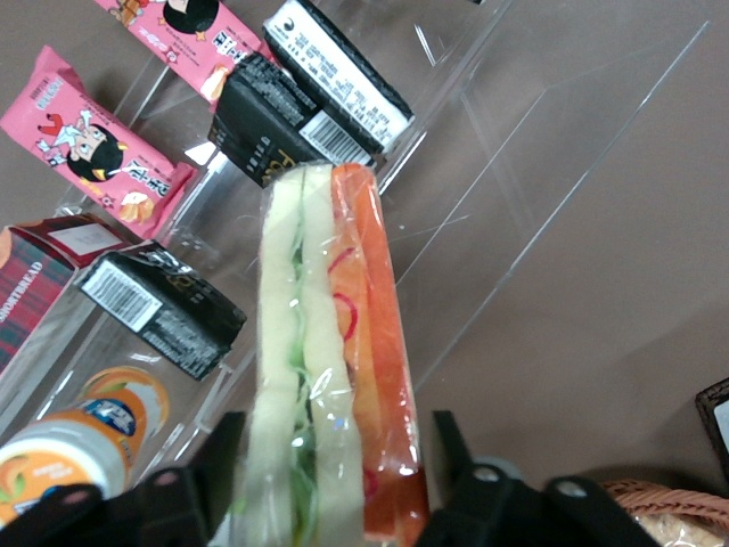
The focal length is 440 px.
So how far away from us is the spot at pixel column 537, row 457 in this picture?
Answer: The spot at pixel column 537, row 457 sits about 40 centimetres away.
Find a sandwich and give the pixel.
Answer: column 332, row 376
